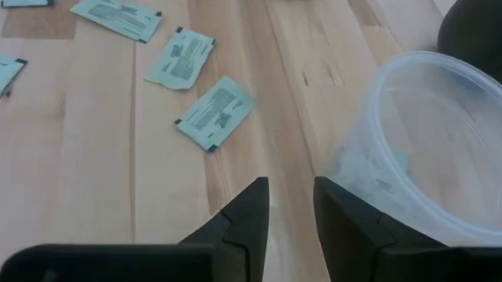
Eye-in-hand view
the green-and-white Stevia sachet located at 132,19 left/right of gripper ... left
forward TCP travel left to the green-and-white Stevia sachet located at 132,19 ... 16.0 cm
up/down move to align with the green-and-white Stevia sachet located at 132,19 (tool frame) ... 6.6 cm up
